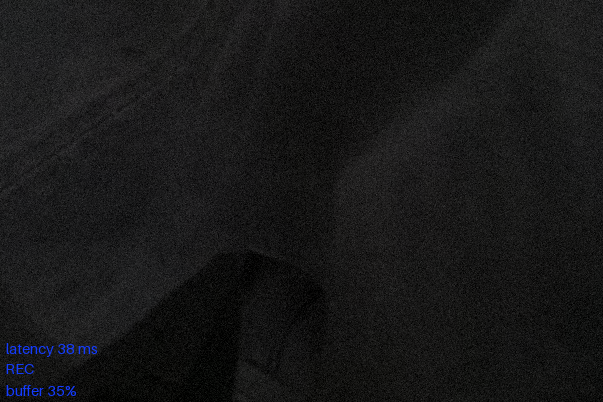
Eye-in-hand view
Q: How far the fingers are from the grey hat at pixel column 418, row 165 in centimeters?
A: 3.2 cm
